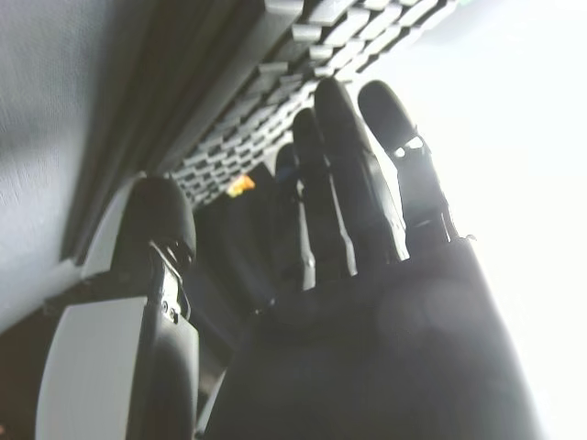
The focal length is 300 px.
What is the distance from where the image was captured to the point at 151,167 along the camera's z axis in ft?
0.472

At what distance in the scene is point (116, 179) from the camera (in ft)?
0.498
